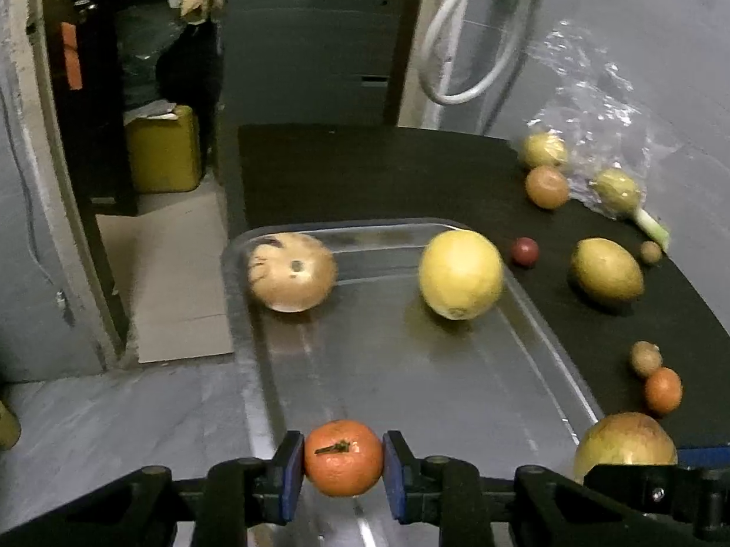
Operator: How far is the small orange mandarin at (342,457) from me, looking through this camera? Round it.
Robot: 14 centimeters from the camera.
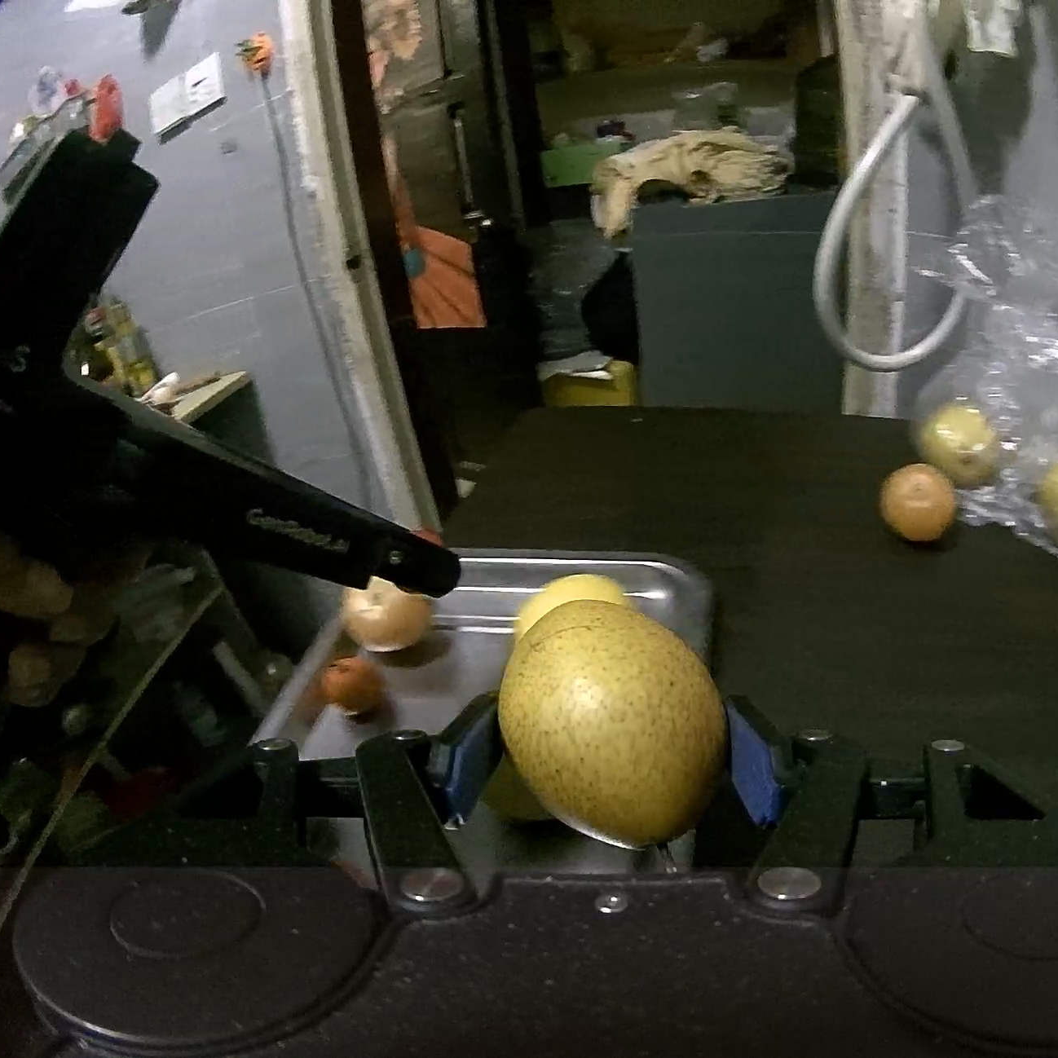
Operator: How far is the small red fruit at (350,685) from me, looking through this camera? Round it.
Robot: 27 centimeters from the camera.
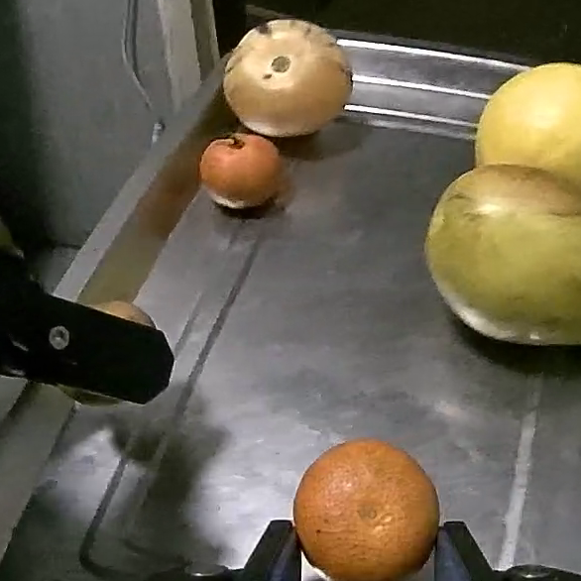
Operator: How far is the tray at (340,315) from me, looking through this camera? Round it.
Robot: 24 centimeters from the camera.
